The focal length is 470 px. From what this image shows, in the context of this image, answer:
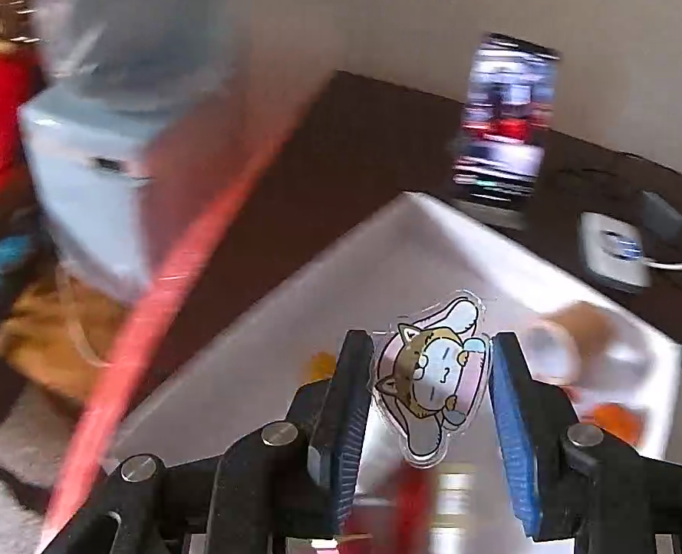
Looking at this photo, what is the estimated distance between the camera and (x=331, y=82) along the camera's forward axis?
23.65 inches

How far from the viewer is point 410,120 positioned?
0.554m

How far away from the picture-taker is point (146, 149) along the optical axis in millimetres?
535

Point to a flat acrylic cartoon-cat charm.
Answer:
(432, 384)

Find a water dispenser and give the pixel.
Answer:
[120,57]

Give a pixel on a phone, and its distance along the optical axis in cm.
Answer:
(506, 126), 40.2 cm

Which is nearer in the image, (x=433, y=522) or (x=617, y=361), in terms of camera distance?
(x=433, y=522)

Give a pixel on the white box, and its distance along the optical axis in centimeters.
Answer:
[434,257], 38.8 centimeters

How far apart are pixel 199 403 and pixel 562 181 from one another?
1.522 ft

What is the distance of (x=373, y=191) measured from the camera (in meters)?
0.445

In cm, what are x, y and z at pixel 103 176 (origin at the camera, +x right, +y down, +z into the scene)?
(-32.0, -12.3, 56.4)

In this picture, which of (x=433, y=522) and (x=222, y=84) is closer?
(x=433, y=522)

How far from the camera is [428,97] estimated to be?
0.614 meters

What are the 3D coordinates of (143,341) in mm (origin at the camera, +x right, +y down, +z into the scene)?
(-143, 48, 319)

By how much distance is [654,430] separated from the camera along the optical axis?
0.833ft

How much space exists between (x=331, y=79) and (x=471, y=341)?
0.568 meters

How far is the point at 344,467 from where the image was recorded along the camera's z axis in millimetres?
81

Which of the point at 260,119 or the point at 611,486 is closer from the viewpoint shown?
the point at 611,486

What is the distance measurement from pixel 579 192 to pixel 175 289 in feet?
1.460

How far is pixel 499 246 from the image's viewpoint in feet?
1.177

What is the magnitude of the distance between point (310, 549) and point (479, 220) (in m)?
0.311
